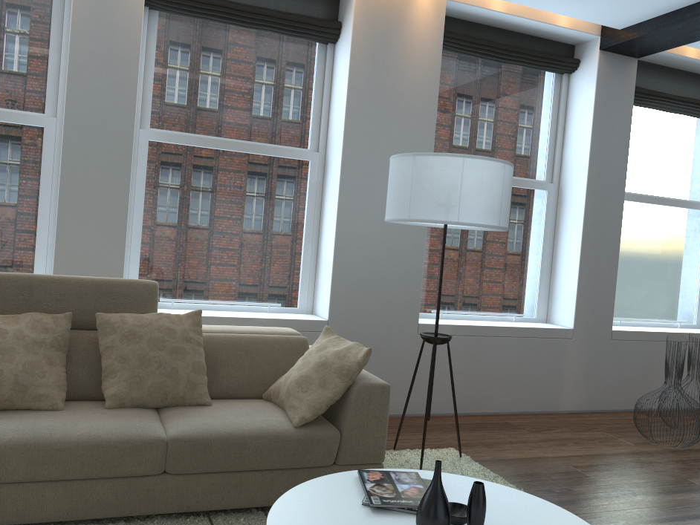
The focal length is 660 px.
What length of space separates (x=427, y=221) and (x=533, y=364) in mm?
2233

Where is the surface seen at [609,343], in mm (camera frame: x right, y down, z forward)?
(2124, 662, 5437)

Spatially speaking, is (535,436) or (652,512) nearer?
(652,512)

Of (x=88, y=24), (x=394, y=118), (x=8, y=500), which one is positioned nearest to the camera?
(x=8, y=500)

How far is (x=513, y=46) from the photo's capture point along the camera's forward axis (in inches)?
205

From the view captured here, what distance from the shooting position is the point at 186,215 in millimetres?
4423

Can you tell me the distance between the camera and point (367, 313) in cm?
461

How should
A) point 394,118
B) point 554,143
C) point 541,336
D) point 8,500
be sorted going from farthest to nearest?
point 554,143 > point 541,336 > point 394,118 > point 8,500

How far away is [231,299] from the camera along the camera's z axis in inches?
180

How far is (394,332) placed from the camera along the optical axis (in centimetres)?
469

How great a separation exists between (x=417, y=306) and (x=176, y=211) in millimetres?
1813

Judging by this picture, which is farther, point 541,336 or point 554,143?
point 554,143

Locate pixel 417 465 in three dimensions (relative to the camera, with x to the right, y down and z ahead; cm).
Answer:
(38, 113, 367)

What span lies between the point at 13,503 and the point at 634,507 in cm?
289

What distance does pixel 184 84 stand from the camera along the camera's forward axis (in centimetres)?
440

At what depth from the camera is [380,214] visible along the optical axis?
15.1 ft

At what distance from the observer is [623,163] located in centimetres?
538

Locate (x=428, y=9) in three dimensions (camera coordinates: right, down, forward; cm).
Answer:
(55, -178, 463)

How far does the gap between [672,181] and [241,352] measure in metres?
4.58

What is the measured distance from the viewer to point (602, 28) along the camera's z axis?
17.0 ft

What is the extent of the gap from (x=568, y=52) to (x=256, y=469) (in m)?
4.31

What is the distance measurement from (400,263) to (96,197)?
2056mm

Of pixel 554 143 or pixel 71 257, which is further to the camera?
pixel 554 143
